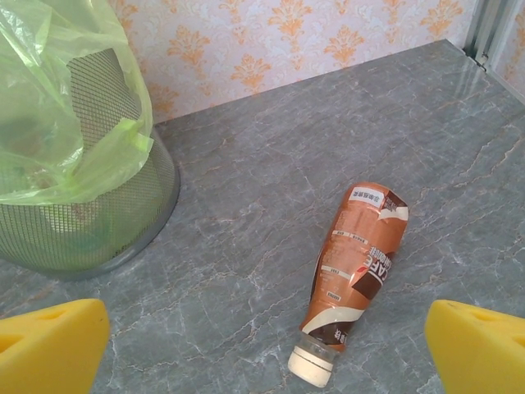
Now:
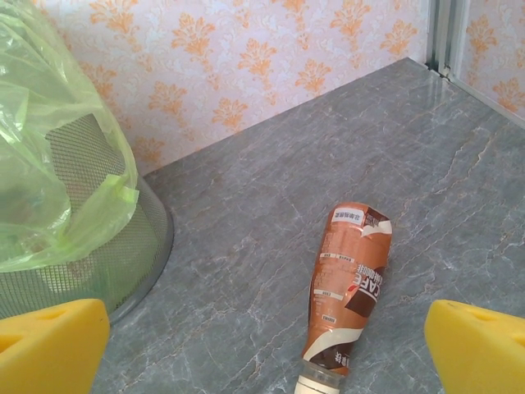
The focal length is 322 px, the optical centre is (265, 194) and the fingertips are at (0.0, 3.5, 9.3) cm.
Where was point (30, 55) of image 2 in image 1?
out of view
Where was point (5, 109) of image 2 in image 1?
[25, 26]
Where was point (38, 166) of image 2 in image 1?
[55, 96]
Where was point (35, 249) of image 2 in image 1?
[42, 185]
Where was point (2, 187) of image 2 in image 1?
[15, 114]
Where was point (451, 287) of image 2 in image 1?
[457, 282]
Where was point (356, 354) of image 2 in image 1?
[353, 333]
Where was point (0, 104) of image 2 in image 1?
[20, 20]
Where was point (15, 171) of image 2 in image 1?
[29, 98]
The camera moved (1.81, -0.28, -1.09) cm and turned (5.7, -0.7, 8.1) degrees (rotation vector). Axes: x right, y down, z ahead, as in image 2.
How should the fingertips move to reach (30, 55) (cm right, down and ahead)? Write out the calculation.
In image 1: out of view, so can't triangulate
Estimated depth ~ 21.0 cm
Right of the camera ~ -15.5 cm
Down from the camera ~ -9.2 cm
Offset = (right, down, depth) - fingertips = (-15.5, -9.2, 21.0) - (0.0, 3.5, 9.3) = (-15.5, -12.7, 11.7) cm
Between the fingers? no
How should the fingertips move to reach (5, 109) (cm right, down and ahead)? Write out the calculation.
In image 1: (25, 26)
Lens distortion: small
Without the rotation = (25, 26) rotated by (-5.7, 0.7, -8.1) degrees = (22, 99)
Shift in x = 22 - 5 = 17 px
Pixels from centre = 22 - 265 = -243 px
Depth = (focal length * move right - pixels from centre * move ahead) / shift = (322 * 1.81 - (-243) * (-1.09)) / 17 = (582.82 - 264.87) / 17 = 317.95 / 17 = 18.7 cm
Right of the camera ~ -15.3 cm
Down from the camera ~ -5.0 cm
Offset = (right, down, depth) - fingertips = (-15.3, -5.0, 18.7) - (0.0, 3.5, 9.3) = (-15.3, -8.5, 9.4) cm
Between the fingers? no
